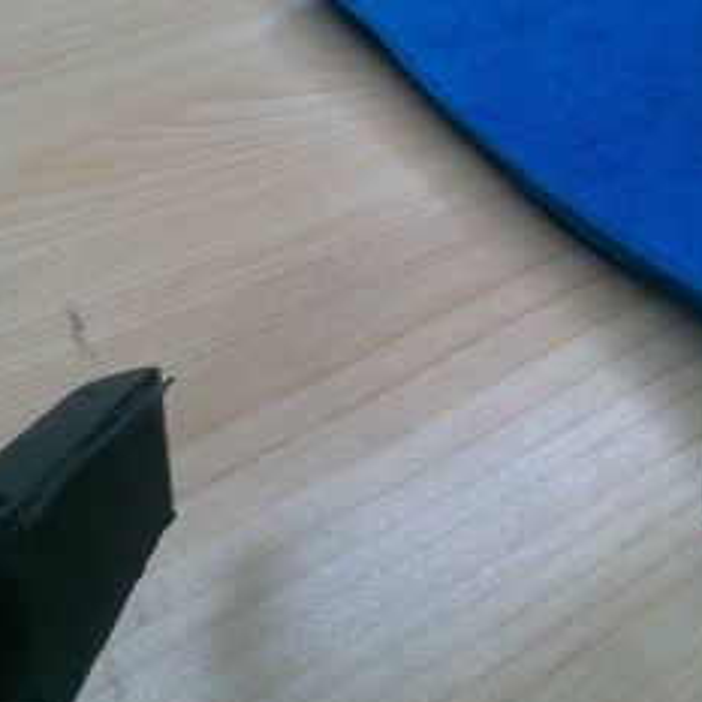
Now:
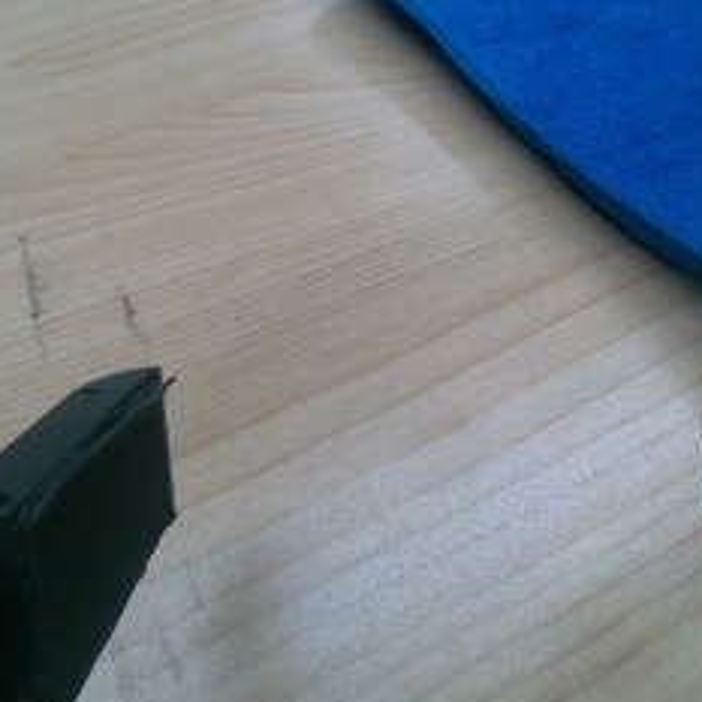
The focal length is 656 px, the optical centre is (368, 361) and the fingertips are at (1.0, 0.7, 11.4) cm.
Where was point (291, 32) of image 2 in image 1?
[245, 38]
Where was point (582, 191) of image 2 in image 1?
[532, 194]
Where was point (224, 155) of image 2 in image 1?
[175, 165]
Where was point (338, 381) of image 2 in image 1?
[286, 391]
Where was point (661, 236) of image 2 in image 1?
[606, 239]
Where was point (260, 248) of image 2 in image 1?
[210, 259]
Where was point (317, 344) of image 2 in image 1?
[267, 354]
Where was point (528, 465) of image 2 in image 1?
[474, 472]
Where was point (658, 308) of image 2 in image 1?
[605, 311]
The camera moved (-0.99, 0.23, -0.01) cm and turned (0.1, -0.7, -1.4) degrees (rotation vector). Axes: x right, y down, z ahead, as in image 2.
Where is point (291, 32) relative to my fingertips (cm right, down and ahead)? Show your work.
Same point in image 1: (245, 38)
Lens distortion: small
Without the rotation = (245, 38) rotated by (-0.1, 0.7, 1.4) degrees = (261, 37)
Disparity in x = 261 − 291 = -30 px
Pixels from centre = 261 − 368 = -107 px
Depth = (focal length × move right − pixels from centre × move ahead) / disparity = (656 × (-0.99) − (-107) × (-0.01)) / (-30) = (-649.44 − 1.07) / (-30) = -650.51 / (-30) = 21.7 cm
Right of the camera = (x − centre x) × depth / focal length = (291 − 368) × 21.7 / 656 = -2.5 cm
Down from the camera = (y − centre y) × depth / focal length = (32 − 361) × 21.7 / 656 = -10.9 cm
Offset = (right, down, depth) − fingertips = (-2.5, -10.9, 21.7) − (1.0, 0.7, 11.4) = (-3.5, -11.6, 10.3) cm
Between the fingers? no
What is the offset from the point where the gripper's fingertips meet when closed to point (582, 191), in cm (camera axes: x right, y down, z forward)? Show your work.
Same point in image 1: (532, 194)
Lens distortion: small
Without the rotation = (532, 194) rotated by (-0.1, 0.7, 1.4) degrees = (545, 199)
Disparity in x = 545 − 582 = -37 px
Pixels from centre = 545 − 368 = 177 px
Depth = (focal length × move right − pixels from centre × move ahead) / disparity = (656 × (-0.99) − 177 × (-0.01)) / (-37) = (-649.44 − (-1.77)) / (-37) = -647.67 / (-37) = 17.5 cm
Right of the camera = (x − centre x) × depth / focal length = (582 − 368) × 17.5 / 656 = 5.7 cm
Down from the camera = (y − centre y) × depth / focal length = (191 − 361) × 17.5 / 656 = -4.5 cm
Offset = (right, down, depth) − fingertips = (5.7, -4.5, 17.5) − (1.0, 0.7, 11.4) = (4.7, -5.2, 6.1) cm
Between the fingers? no
